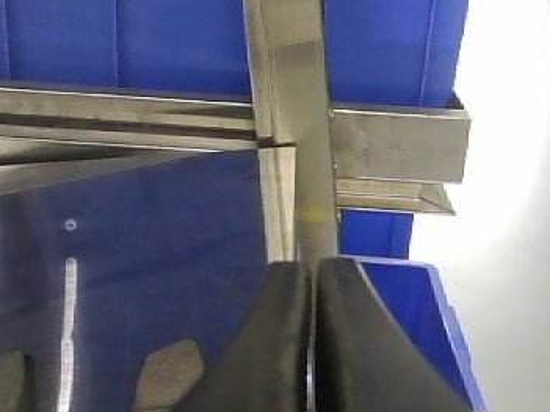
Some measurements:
- measured depth of point (411, 185): 75.2 centimeters
- depth at point (204, 112): 69.4 centimeters
- 3D distance between point (105, 188) and point (246, 5): 18.1 centimeters
- more distant of point (157, 130) / point (273, 168): point (157, 130)
